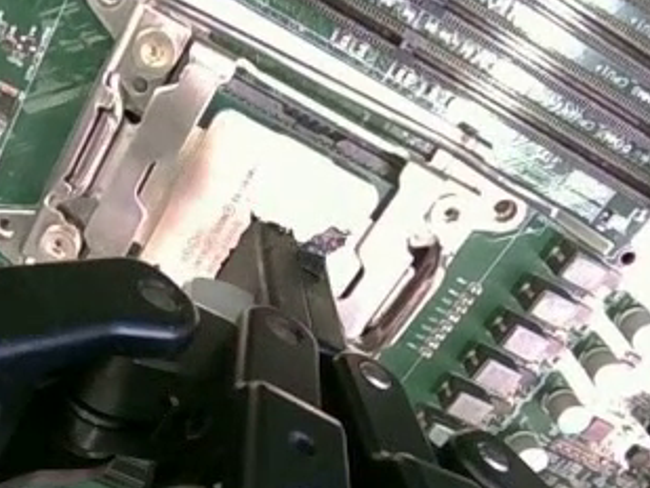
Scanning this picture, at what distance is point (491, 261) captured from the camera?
194 millimetres

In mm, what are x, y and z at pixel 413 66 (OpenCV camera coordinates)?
(17, -34, 171)

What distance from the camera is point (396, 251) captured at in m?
0.183

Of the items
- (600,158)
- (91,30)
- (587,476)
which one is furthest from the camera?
(587,476)

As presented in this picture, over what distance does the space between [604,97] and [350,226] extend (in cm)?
5.6

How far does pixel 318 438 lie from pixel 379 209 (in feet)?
0.296

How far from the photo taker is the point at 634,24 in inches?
6.86

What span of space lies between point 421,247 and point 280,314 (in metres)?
0.066

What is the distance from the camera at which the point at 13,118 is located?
16.8 centimetres

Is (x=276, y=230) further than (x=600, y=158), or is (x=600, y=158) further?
(x=600, y=158)

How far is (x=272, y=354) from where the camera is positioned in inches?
4.46

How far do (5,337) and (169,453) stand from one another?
30 millimetres

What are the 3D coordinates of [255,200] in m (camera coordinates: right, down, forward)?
(-0.015, -0.009, 0.173)

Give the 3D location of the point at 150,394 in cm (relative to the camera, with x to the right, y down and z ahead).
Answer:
(-2.3, 1.9, 10.5)

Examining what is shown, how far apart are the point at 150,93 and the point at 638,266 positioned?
0.378 ft

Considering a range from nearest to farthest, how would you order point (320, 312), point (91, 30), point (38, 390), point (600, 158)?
point (38, 390)
point (320, 312)
point (91, 30)
point (600, 158)

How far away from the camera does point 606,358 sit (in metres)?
0.202

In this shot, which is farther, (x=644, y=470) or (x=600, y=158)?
(x=644, y=470)

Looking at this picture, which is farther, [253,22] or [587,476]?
[587,476]

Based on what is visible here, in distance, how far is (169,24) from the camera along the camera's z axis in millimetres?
159

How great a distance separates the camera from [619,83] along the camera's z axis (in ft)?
0.587

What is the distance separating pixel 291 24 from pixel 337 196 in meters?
0.035

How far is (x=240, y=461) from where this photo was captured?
8.4 centimetres
